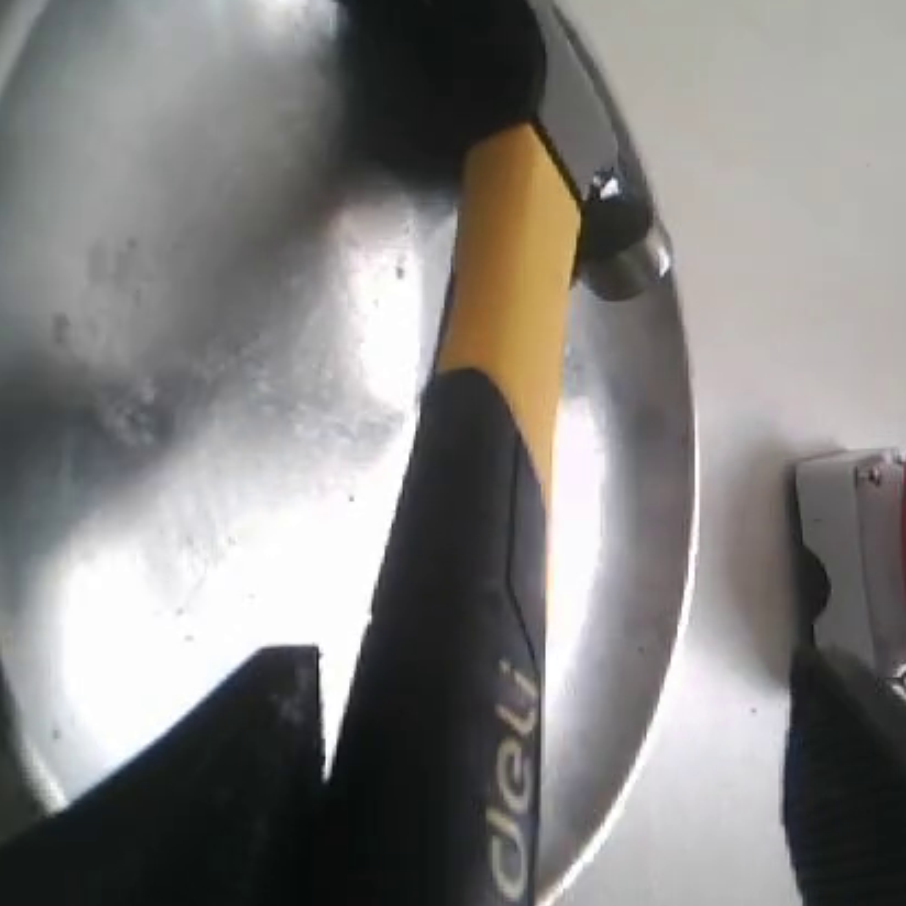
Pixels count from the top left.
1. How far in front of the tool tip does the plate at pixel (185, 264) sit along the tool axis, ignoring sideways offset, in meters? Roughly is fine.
0.07
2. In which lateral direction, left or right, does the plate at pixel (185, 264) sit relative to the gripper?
left
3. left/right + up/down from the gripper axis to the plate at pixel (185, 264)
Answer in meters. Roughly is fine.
left: 0.06 / up: 0.04
